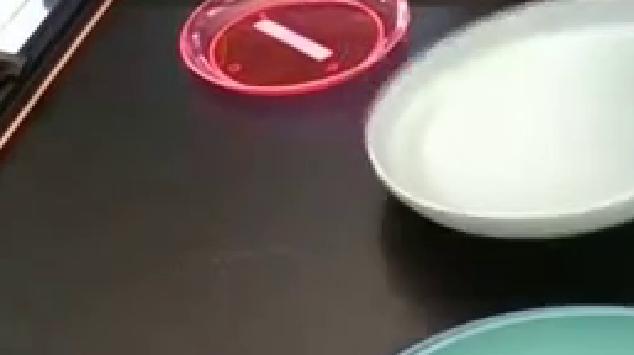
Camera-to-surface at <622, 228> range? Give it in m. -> 0.401 m
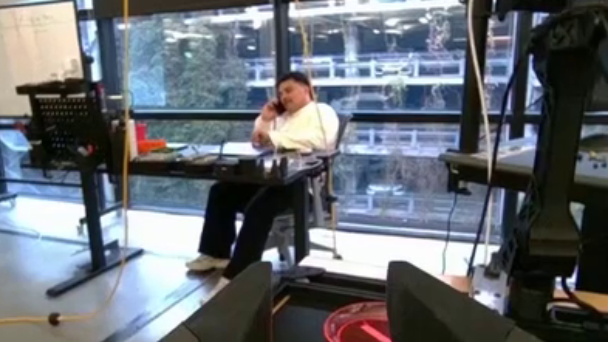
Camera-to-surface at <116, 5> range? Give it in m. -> 3.790 m
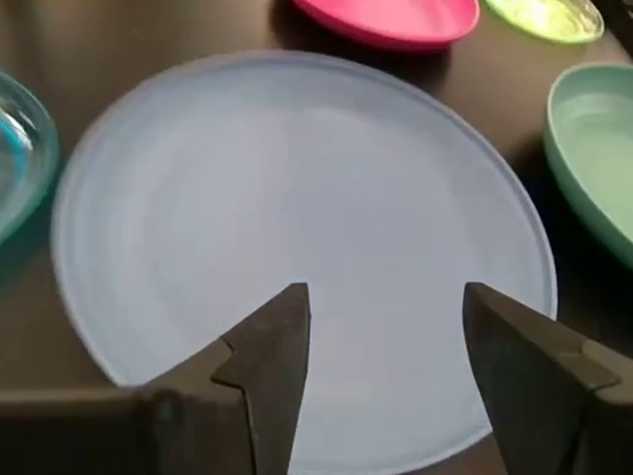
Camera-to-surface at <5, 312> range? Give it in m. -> 0.197 m
